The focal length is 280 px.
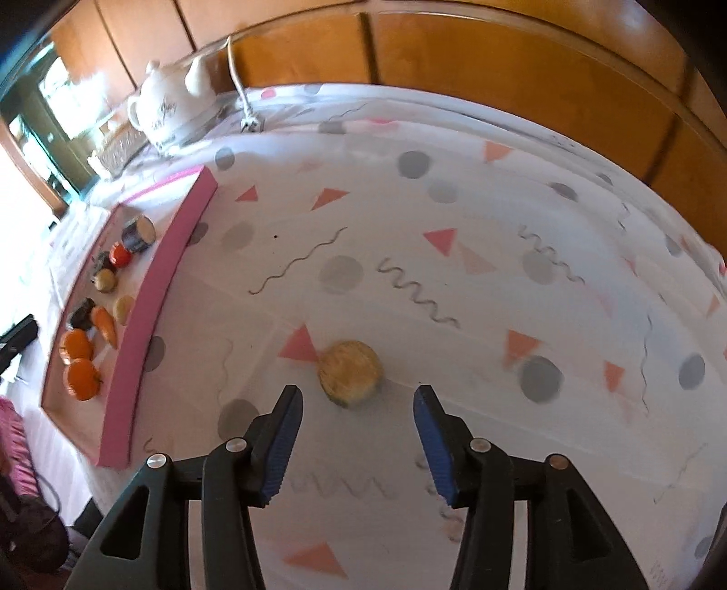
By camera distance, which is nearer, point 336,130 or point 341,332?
point 341,332

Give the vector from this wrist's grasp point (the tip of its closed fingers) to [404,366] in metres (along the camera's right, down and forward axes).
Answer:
(0.027, -0.008, 0.031)

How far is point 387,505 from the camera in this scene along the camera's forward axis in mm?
127

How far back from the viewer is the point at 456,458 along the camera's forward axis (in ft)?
0.230

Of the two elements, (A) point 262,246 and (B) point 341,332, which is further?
(A) point 262,246

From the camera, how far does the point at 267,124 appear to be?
32.0cm

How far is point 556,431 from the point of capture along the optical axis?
0.127 m

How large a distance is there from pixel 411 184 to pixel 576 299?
16.6 cm

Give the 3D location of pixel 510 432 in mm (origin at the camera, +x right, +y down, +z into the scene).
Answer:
(88, 67, 134)

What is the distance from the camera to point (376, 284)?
18.7 cm

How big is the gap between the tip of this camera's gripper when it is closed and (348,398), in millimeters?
10

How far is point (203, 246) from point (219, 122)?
13.52 inches

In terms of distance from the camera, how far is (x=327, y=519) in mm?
125

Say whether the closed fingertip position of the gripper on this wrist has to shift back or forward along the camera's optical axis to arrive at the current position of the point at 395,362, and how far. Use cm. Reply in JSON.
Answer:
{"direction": "forward", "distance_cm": 3.3}

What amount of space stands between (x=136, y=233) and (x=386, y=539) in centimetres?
33.1

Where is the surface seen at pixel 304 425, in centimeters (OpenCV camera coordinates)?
(-3.1, 6.3, 15.2)

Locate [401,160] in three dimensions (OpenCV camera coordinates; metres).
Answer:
(0.041, -0.143, 0.225)

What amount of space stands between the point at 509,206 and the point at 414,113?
6.44 inches

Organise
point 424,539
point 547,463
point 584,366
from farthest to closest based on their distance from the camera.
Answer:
point 584,366 > point 424,539 > point 547,463

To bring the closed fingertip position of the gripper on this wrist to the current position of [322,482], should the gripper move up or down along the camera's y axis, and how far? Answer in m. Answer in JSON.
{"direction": "down", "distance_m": 0.057}

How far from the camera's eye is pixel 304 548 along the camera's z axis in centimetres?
11.6

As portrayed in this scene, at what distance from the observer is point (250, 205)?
237 mm

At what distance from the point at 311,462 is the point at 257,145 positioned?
0.310 m

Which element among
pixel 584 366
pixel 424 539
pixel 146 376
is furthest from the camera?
pixel 146 376

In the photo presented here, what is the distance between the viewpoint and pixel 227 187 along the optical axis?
0.256m

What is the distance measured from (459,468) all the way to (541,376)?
11.6cm
